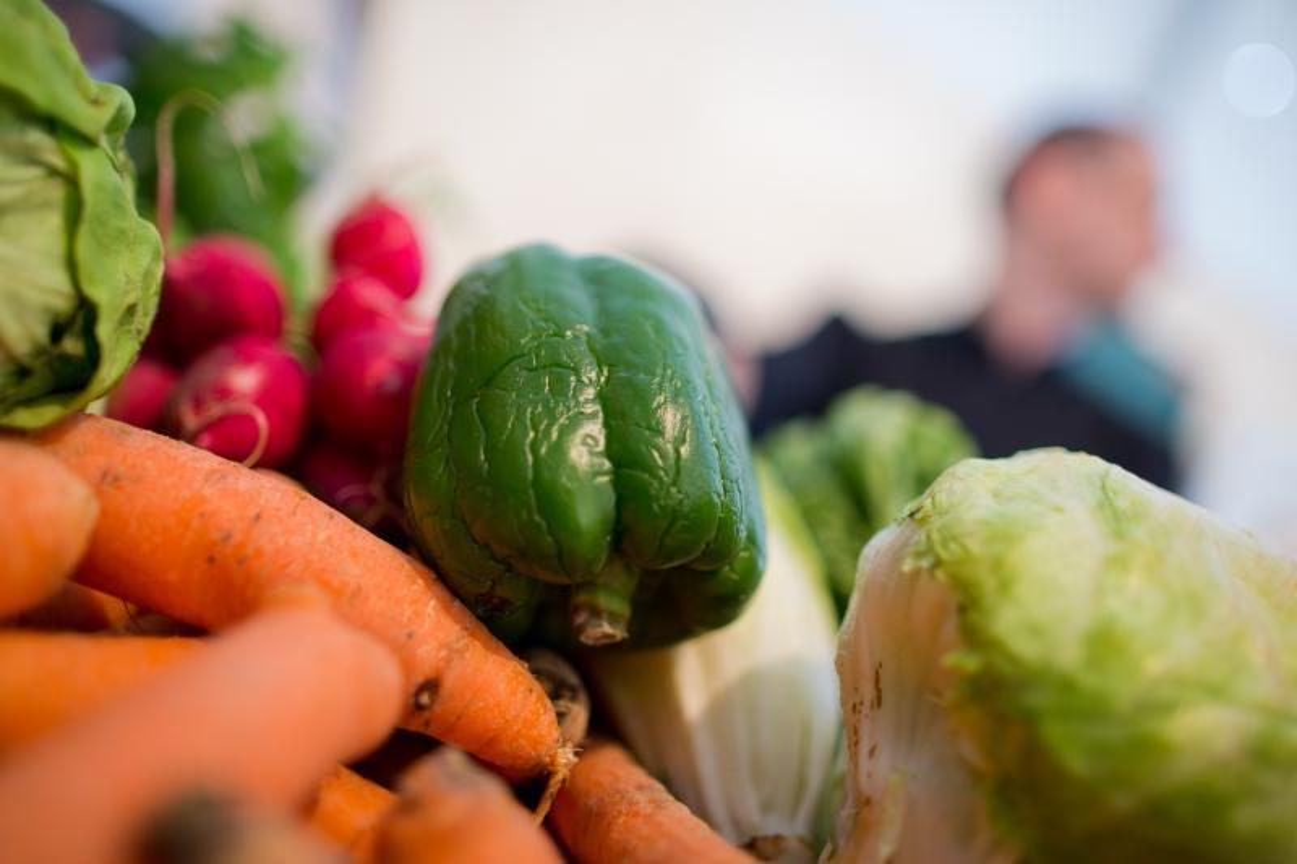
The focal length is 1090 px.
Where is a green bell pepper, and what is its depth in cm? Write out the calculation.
Position in the image: (582, 456)
Edges: (501, 258), (660, 644)
Size in the image = sqrt((660 - 501)**2 + (644 - 258)**2) = 417 px
Actual size ~ 10.4 cm
Depth = focal length * actual size / size in the image = 1090 * 10.4 / 417 = 27.2 cm
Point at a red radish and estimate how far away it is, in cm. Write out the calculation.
Position in the image: (242, 402)
Edges: (167, 407), (307, 396)
Size in the image = sqrt((307 - 167)**2 + (407 - 396)**2) = 140 px
Actual size ~ 3.9 cm
Depth = focal length * actual size / size in the image = 1090 * 3.9 / 140 = 30.4 cm
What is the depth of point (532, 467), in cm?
26.0
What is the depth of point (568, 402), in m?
0.268
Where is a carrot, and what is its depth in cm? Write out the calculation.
Position in the image: (279, 548)
Edges: (41, 441), (556, 728)
Size in the image = sqrt((556 - 41)**2 + (728 - 441)**2) = 590 px
Actual size ~ 14.2 cm
Depth = focal length * actual size / size in the image = 1090 * 14.2 / 590 = 26.2 cm
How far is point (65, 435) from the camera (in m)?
0.256
